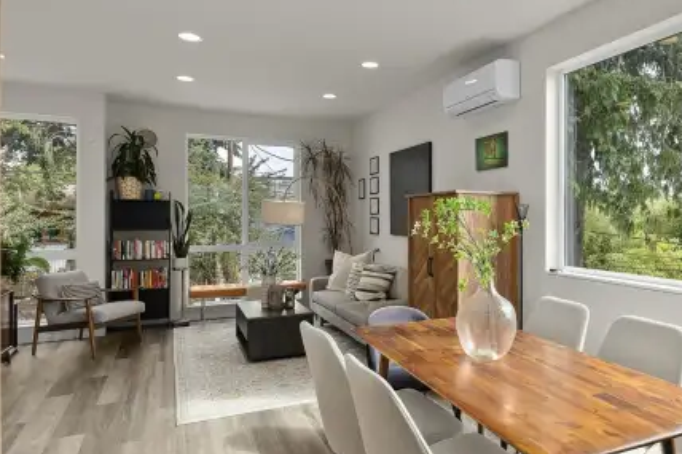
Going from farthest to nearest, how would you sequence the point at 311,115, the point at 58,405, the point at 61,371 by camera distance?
the point at 311,115 > the point at 61,371 > the point at 58,405

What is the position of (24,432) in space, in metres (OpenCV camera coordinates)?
(-1.87, 1.23, 3.35)

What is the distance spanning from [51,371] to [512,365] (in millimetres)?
4075

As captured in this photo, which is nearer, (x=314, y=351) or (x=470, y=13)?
(x=314, y=351)

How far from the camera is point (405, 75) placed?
4.85m

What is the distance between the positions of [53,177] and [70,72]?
1.31 m

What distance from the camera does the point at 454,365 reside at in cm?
200

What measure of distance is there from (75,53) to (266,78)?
5.17 ft

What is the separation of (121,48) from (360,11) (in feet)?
6.95

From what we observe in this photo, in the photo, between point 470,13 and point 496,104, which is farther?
point 496,104

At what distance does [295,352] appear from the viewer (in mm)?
4778

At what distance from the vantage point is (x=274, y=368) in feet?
14.6

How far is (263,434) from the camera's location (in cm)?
318

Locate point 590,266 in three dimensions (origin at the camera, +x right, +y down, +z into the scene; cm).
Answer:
(174, 28, 334)

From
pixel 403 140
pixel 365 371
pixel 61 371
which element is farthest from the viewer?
pixel 403 140

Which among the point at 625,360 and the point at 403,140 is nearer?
the point at 625,360

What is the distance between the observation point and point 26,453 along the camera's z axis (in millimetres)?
3060

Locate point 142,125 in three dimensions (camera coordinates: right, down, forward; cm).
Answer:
(-233, -122, 645)

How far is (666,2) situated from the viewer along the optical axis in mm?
2579

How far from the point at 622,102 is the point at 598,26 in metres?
0.51

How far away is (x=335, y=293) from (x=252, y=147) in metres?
2.44

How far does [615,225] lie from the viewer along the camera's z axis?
314 cm

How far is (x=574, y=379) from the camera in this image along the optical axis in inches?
70.1
